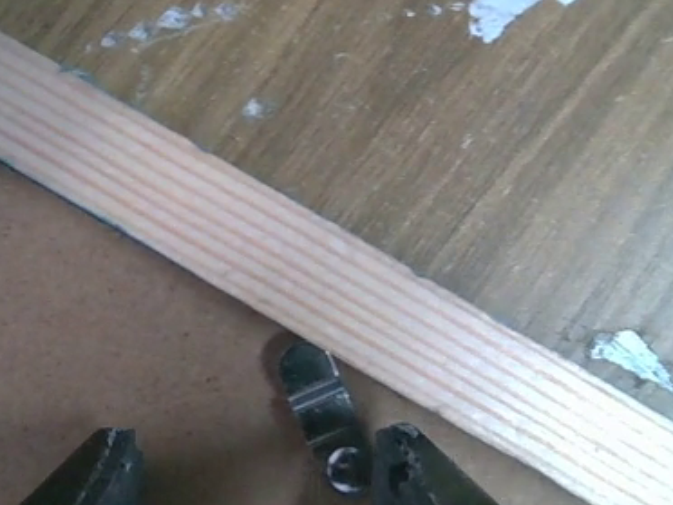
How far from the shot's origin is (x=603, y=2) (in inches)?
4.71

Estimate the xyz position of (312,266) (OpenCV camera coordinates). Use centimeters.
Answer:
(-0.4, 0.2, 10.9)

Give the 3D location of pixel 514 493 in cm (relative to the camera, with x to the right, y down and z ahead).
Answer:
(2.7, 3.6, 11.3)

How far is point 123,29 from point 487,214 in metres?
0.07

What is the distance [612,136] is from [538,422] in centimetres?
4.7

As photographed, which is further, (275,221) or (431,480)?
(275,221)

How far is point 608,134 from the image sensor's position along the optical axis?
119 mm

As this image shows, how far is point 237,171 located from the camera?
10.9 cm

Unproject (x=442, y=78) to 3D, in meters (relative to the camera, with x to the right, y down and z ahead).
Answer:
(0.017, -0.028, 0.116)

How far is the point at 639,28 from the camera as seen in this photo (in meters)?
0.12

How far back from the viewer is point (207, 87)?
4.35 inches

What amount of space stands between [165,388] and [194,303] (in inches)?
0.52

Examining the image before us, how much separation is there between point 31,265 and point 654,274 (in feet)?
0.32

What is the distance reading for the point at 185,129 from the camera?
11.0 cm

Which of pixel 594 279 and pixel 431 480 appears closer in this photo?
pixel 431 480

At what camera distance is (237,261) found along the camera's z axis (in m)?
0.11

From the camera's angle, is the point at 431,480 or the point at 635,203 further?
the point at 635,203

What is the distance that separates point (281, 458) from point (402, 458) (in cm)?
2.5

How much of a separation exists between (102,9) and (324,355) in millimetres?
65

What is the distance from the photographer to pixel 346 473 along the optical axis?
0.349ft

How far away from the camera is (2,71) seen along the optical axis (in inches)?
3.93
